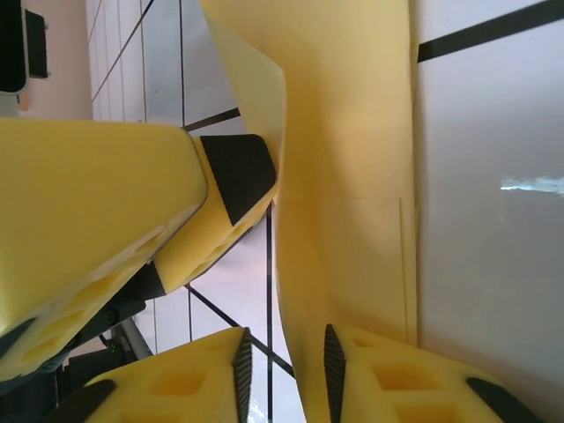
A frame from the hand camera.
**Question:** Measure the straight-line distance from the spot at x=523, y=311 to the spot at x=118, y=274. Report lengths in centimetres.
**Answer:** Between the spot at x=523, y=311 and the spot at x=118, y=274, the distance is 8 cm.

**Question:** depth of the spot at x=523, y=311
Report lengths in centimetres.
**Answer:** The depth of the spot at x=523, y=311 is 6 cm.

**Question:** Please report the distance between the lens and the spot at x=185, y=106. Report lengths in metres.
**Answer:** The z-distance from the camera to the spot at x=185, y=106 is 0.21 m.

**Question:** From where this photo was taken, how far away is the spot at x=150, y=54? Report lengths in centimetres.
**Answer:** The estimated depth of the spot at x=150, y=54 from the camera is 27 cm.

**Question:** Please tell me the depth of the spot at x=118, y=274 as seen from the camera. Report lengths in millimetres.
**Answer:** Relative to the camera, the spot at x=118, y=274 sits at a depth of 70 mm.

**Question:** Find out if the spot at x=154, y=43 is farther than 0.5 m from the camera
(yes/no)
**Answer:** no

